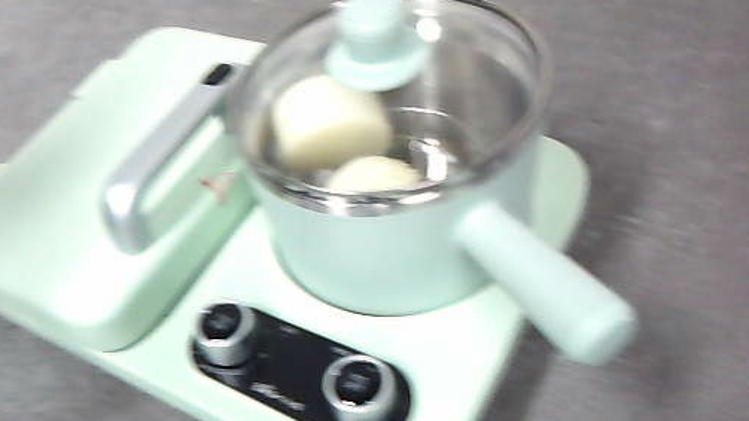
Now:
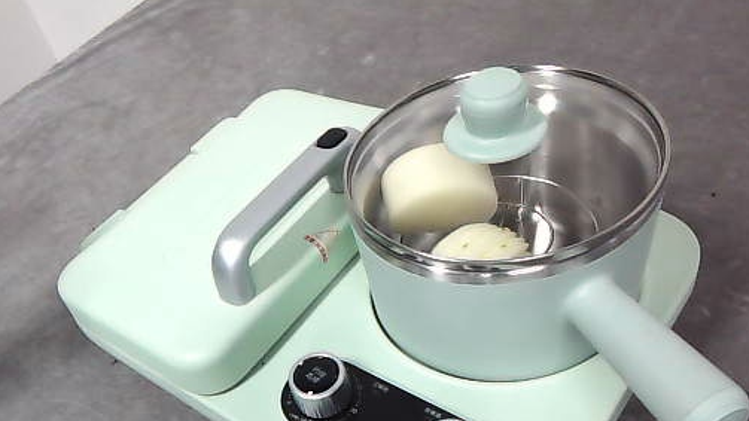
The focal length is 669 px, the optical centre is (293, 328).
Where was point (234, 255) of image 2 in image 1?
[122, 201]
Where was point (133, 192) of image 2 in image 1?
[19, 146]
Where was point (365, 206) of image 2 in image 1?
[257, 143]
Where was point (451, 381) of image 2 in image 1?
[356, 318]
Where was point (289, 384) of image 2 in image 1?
[194, 334]
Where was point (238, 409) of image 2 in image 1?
[145, 364]
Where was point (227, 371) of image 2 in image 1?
[127, 324]
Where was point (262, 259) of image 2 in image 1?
[156, 205]
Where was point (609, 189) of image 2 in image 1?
[496, 116]
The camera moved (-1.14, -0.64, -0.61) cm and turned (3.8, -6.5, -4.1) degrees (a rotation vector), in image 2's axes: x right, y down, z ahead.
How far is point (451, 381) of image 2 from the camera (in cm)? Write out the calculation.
Same point in image 1: (356, 318)
Lens distortion: small
Corrected for the turn = (356, 318) rotated by (-3.8, 6.5, 4.1) degrees = (433, 370)
Parallax in x = 433 - 451 = -18 px
Pixels from centre = 433 - 293 = 140 px
Depth = (focal length * move right - pixels from centre * move ahead) / parallax = (669 * (-1.14) - 140 * (-0.61)) / (-18) = (-762.66 - (-85.4)) / (-18) = -677.26 / (-18) = 37.6 cm
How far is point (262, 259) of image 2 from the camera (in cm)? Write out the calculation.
Same point in image 1: (156, 205)
Lens distortion: small
Corrected for the turn = (156, 205) rotated by (-3.8, 6.5, 4.1) degrees = (242, 245)
Parallax in x = 242 - 262 = -20 px
Pixels from centre = 242 - 293 = -51 px
Depth = (focal length * move right - pixels from centre * move ahead) / parallax = (669 * (-1.14) - (-51) * (-0.61)) / (-20) = (-762.66 - 31.11) / (-20) = -793.77 / (-20) = 39.7 cm
